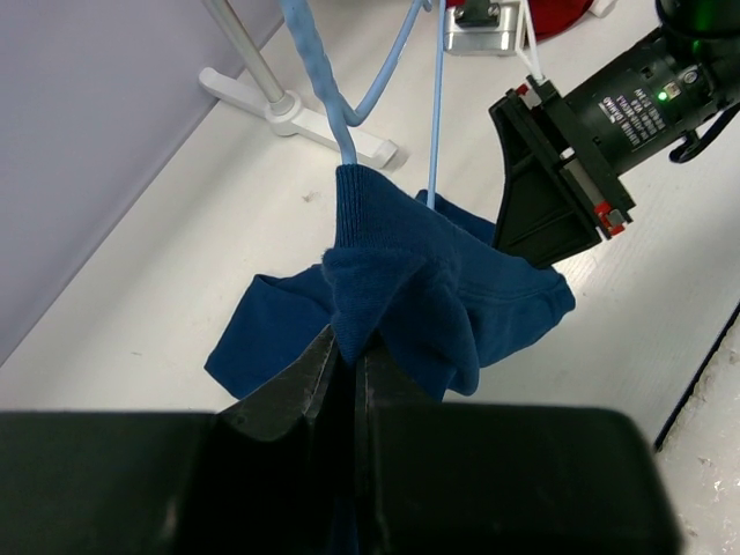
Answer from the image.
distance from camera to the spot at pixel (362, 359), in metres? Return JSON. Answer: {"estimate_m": 0.111}
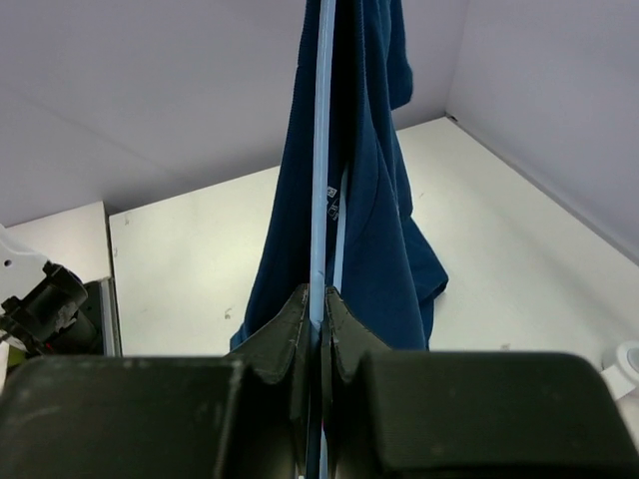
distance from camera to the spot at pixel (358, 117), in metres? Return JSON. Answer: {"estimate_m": 0.159}
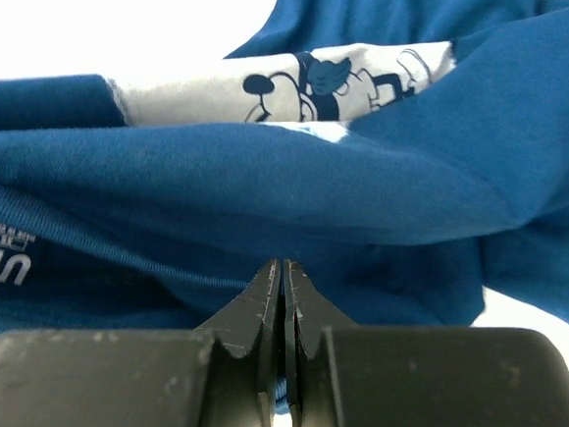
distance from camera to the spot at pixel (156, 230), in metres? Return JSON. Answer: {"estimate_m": 0.140}
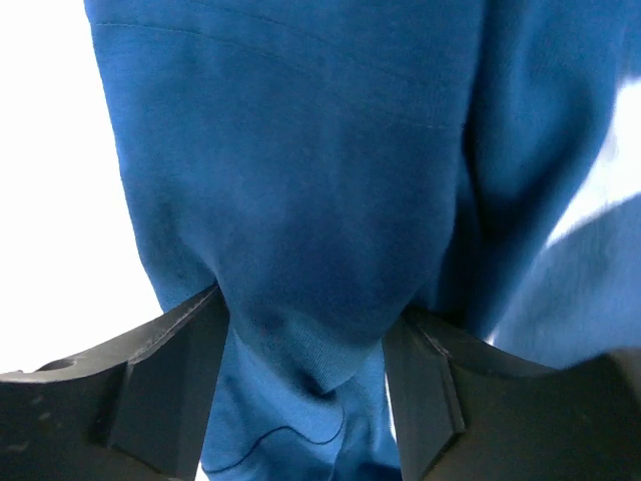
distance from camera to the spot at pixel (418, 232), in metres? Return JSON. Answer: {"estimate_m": 0.106}
